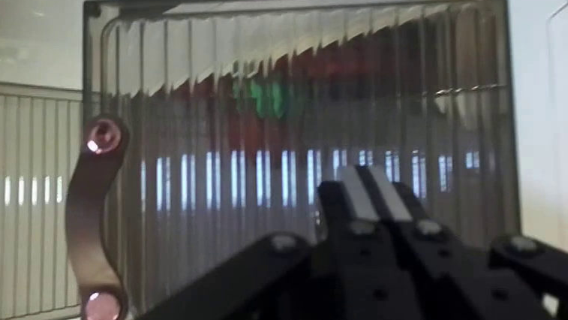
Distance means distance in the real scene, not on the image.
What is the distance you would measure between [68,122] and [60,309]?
0.170 m

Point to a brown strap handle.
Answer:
[85,222]

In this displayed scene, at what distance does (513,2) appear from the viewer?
0.772 feet

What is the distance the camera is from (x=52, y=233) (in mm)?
494

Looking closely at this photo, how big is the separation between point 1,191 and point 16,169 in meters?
0.023

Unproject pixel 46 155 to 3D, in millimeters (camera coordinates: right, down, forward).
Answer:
(-217, -4, 493)

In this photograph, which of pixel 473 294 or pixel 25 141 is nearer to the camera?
pixel 473 294

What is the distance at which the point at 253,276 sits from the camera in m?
0.108

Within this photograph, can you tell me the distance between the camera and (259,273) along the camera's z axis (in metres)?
0.109

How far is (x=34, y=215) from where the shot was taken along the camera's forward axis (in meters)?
0.484

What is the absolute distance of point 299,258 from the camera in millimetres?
116

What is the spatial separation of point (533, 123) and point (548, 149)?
0.038 ft

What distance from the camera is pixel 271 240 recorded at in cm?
11.9

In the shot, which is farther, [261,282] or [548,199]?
[548,199]

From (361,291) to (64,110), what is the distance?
1.523 ft

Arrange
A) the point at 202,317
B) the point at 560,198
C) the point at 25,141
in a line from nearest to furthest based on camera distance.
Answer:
the point at 202,317 → the point at 560,198 → the point at 25,141

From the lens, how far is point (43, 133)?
0.491m

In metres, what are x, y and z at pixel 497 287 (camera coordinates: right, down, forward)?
(0.039, 0.023, 0.104)
